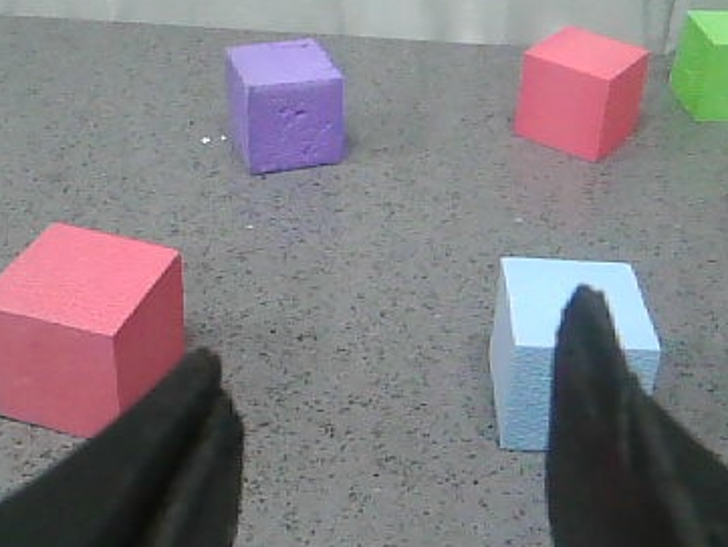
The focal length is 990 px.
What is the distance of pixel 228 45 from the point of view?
29.87 inches

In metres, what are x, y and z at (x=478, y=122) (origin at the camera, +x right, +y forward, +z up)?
(0.079, 0.669, 0.104)

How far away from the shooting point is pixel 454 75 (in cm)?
73.0

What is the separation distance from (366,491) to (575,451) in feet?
1.000

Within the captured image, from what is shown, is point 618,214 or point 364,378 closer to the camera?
point 364,378

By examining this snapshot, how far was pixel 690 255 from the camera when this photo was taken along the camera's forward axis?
0.549 meters

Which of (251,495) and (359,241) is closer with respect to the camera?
(251,495)

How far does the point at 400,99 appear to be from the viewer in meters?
0.693

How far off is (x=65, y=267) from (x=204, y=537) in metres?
0.334

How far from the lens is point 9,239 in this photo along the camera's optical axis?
54.2 centimetres

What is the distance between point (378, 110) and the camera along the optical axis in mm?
680

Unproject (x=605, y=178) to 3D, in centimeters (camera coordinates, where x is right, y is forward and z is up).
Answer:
(15.3, 61.5, 6.0)

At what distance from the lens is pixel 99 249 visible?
0.432 metres

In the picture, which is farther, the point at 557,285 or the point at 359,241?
the point at 359,241

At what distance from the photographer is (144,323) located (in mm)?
414

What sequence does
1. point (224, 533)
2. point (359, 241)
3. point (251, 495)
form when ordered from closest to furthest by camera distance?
1. point (224, 533)
2. point (251, 495)
3. point (359, 241)

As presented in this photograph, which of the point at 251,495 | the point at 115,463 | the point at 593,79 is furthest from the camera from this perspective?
the point at 593,79

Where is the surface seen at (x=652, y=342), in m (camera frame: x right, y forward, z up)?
(0.116, 0.397, -0.028)

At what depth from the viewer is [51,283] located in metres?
0.412

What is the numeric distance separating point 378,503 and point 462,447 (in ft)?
0.158

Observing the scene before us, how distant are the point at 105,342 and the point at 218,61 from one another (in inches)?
15.31

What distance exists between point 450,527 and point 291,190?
25.6 centimetres

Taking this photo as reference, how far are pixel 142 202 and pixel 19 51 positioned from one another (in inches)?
9.31
